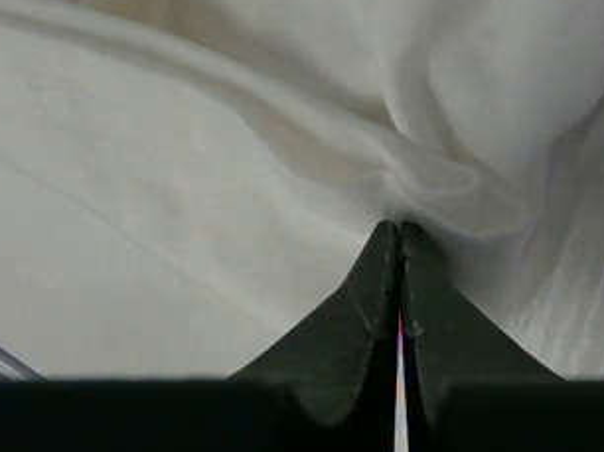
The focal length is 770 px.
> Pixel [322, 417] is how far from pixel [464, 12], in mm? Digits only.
96
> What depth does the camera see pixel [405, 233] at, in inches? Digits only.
5.4
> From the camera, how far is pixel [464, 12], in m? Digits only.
0.125
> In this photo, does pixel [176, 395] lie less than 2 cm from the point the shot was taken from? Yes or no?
no
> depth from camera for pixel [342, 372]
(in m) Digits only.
0.082
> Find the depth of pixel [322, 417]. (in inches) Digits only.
1.8
